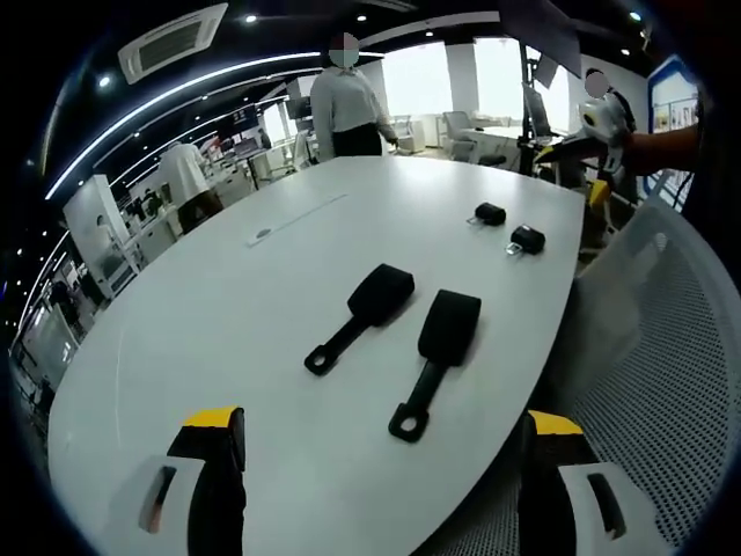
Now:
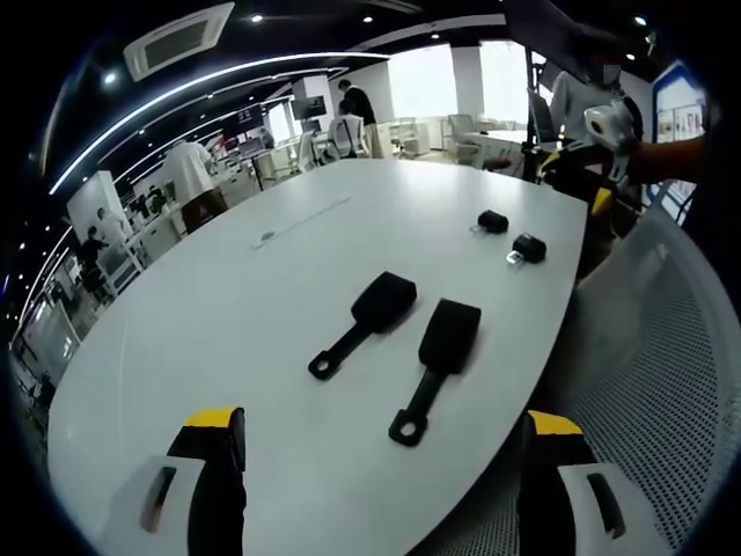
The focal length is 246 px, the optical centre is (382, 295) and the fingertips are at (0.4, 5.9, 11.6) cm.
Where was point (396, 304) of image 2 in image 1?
[394, 296]
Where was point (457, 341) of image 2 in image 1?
[457, 333]
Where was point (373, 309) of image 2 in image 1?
[370, 302]
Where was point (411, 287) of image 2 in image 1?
[409, 279]
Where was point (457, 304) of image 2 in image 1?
[457, 294]
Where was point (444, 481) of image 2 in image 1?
[446, 478]
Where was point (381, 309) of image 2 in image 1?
[378, 302]
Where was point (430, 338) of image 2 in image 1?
[429, 330]
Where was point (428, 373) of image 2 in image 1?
[429, 366]
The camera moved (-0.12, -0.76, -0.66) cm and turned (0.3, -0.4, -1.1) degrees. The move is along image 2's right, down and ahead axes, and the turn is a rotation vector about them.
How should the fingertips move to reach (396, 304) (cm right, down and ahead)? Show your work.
Match in image 1: (394, 296)
Lens distortion: small
Corrected for the turn = (394, 296) rotated by (-0.3, 0.4, 1.1) degrees = (396, 298)
Shift in y = 298 - 304 = -6 px, too small to triangulate
Estimated depth ≈ 28.6 cm
Right of the camera = (x - centre x) × depth / focal length = (396 - 382) × 28.6 / 246 = 1.6 cm
Down from the camera = (y - centre y) × depth / focal length = (304 - 295) × 28.6 / 246 = 1.0 cm
Offset = (right, down, depth) - fingertips = (1.6, 1.0, 28.6) - (0.4, 5.9, 11.6) = (1.2, -4.9, 17.0) cm
If I closed now, would that point be between the fingertips? no
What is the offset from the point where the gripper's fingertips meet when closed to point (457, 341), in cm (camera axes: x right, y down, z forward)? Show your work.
Match in image 1: (457, 333)
Lens distortion: small
Corrected for the turn = (457, 333) rotated by (-0.3, 0.4, 1.1) degrees = (458, 336)
Shift in y = 336 - 341 = -5 px, too small to triangulate
Estimated depth ≈ 23.0 cm
Right of the camera ≈ 7.3 cm
Down from the camera ≈ 4.5 cm
Offset = (right, down, depth) - fingertips = (7.3, 4.5, 23.0) - (0.4, 5.9, 11.6) = (6.9, -1.4, 11.4) cm
If I closed now, would that point be between the fingertips? no
